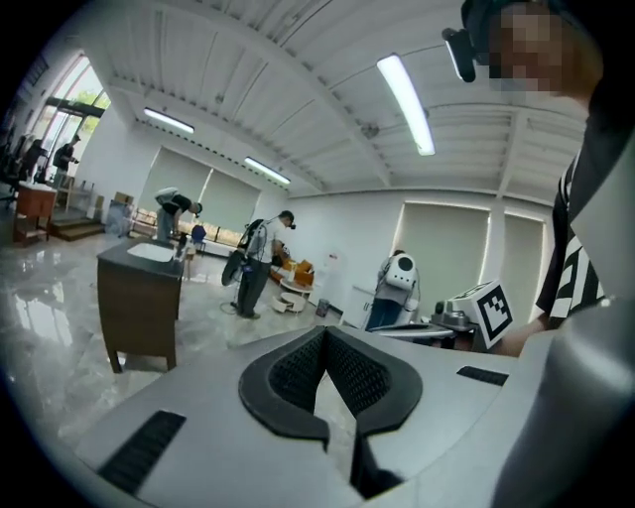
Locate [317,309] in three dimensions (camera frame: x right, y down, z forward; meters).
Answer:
(-0.094, 1.016, 2.678)

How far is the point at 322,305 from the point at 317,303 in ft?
1.464

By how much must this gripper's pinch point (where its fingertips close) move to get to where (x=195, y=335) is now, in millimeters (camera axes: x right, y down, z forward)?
(-1197, 714, 948)

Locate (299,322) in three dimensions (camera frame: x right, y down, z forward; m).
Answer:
(-0.359, 1.036, 2.128)

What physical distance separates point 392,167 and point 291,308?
2.987 metres

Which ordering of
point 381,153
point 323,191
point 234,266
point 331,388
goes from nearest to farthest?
point 331,388 → point 234,266 → point 381,153 → point 323,191

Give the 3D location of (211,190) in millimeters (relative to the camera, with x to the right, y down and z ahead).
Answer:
(-3290, -1869, 3675)

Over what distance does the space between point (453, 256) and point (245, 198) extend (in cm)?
554.6

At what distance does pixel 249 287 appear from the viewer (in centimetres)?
172.0

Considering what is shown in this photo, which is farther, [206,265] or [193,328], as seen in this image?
[206,265]

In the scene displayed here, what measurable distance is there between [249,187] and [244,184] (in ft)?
0.611

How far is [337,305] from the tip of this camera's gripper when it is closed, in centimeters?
322.2

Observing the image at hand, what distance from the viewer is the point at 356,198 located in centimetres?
341.8

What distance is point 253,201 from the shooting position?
4602 mm

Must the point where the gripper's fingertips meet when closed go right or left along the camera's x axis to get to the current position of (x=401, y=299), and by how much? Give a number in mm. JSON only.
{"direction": "right", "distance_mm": 882}

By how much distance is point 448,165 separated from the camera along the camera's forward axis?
169.0 cm

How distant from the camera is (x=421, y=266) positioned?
7.702 ft

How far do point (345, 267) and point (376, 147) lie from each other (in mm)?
2337

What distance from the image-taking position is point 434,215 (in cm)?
232.5

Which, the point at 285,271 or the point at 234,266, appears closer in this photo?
the point at 234,266

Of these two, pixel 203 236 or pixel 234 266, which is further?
pixel 203 236

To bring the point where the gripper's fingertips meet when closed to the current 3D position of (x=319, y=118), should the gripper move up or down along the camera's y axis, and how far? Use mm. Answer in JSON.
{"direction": "up", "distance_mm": 2001}

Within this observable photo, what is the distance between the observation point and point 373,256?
113.59 inches

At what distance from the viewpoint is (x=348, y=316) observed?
91.56 inches

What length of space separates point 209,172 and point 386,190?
484.7 centimetres

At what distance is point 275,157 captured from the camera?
9.454 ft

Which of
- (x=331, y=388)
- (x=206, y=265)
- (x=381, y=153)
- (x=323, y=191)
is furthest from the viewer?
(x=323, y=191)
